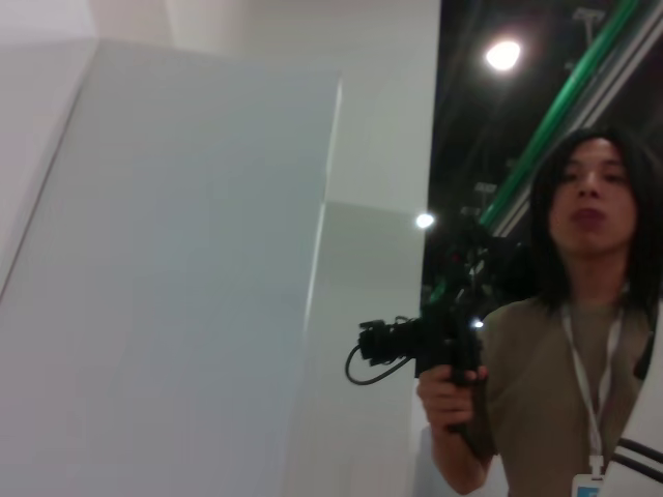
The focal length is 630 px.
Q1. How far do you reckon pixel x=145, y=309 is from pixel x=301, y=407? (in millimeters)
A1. Roughly 1063 mm.

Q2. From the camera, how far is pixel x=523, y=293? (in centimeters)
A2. Roughly 117.9 cm.

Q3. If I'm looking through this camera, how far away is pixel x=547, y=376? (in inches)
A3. Roughly 36.7 in.

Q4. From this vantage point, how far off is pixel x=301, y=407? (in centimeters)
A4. Roughly 178.5 cm.

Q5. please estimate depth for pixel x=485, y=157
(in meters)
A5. Roughly 4.162 m.

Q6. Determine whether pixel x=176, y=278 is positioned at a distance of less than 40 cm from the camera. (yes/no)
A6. No.

